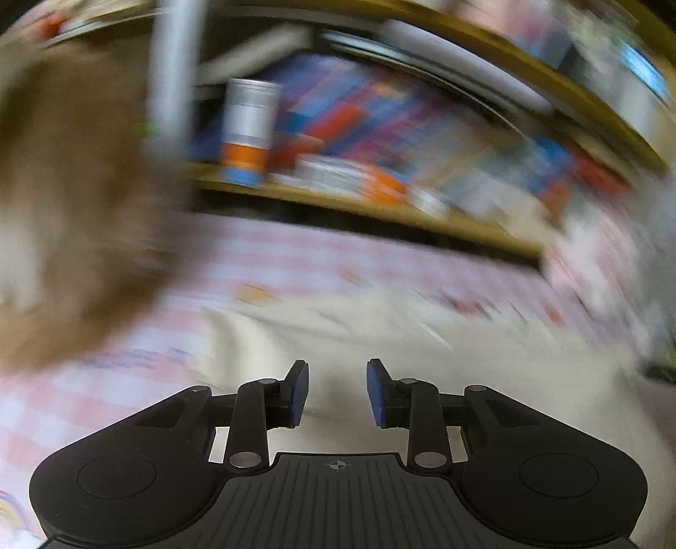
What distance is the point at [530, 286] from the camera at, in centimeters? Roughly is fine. Approximately 41 cm
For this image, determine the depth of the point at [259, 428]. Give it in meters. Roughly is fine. Approximately 0.07 m
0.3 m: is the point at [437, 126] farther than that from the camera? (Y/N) Y
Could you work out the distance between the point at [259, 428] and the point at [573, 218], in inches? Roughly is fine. Approximately 22 in
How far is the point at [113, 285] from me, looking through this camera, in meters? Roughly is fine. Approximately 0.20 m
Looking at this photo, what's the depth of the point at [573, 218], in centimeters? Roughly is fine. Approximately 42 cm
